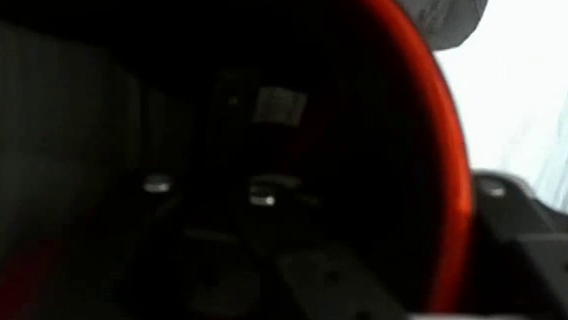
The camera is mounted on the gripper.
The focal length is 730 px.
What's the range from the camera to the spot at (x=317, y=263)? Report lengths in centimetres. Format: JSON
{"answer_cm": 10.4}

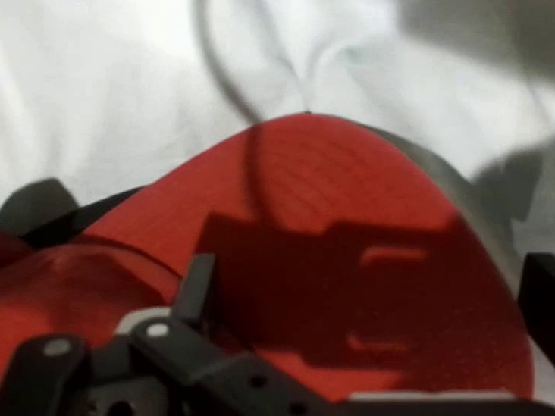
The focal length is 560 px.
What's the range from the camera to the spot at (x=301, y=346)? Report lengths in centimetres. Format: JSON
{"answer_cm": 15.0}

